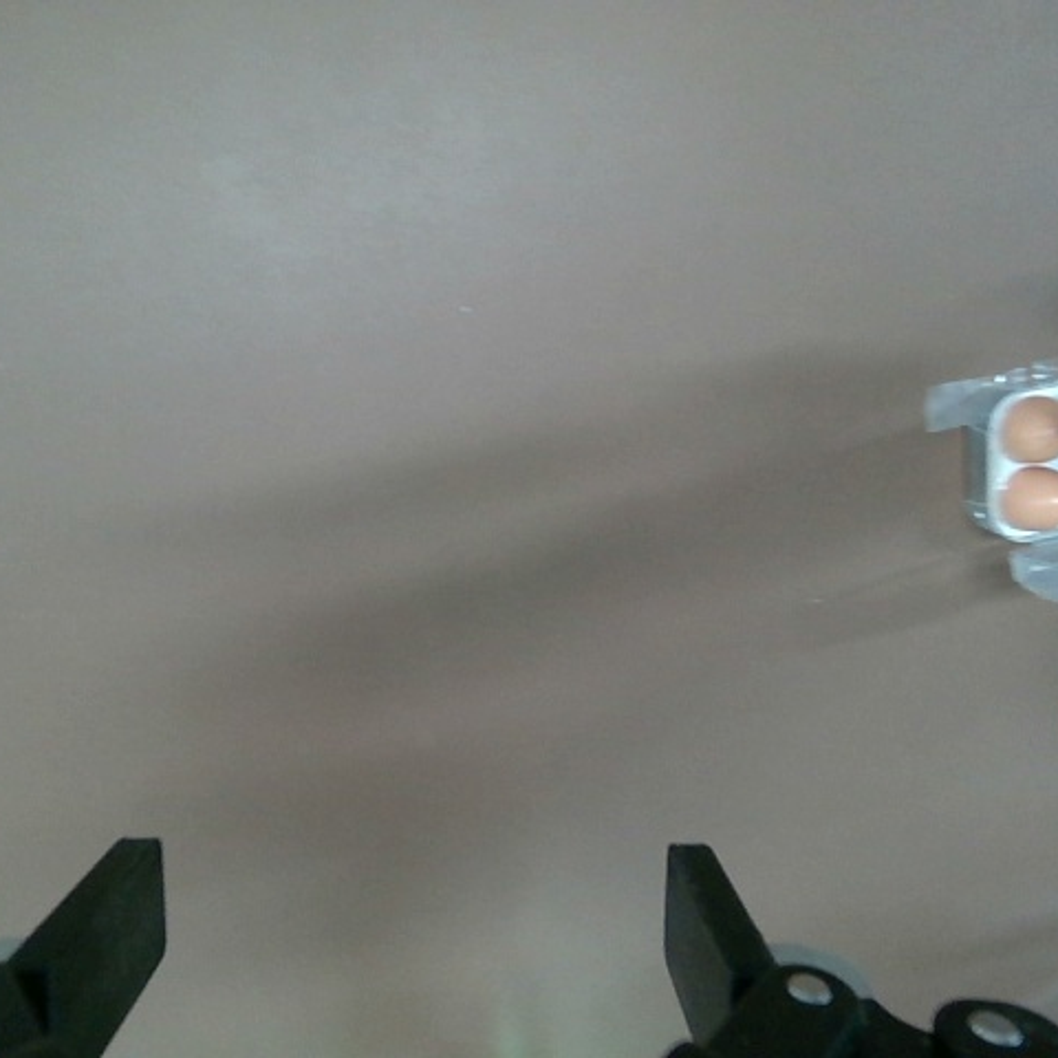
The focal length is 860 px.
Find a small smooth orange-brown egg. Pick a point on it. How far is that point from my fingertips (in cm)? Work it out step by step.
Where the fingertips would meet: pixel (418, 861), depth ~ 16.4 cm
Small smooth orange-brown egg: pixel (1041, 424), depth ~ 53.1 cm
Ahead = object depth - fingertip depth = 53.1 - 16.4 = 36.7 cm
Right of the fingertips ~ 36.7 cm
Down from the fingertips ~ -13.4 cm
Total distance = sqrt(ahead**2 + right**2 + down**2) = sqrt(36.7**2 + 36.7**2 + (-13.4)**2) = 53.6 cm
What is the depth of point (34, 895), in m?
0.57
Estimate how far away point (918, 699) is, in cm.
59.7
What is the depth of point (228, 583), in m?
0.53
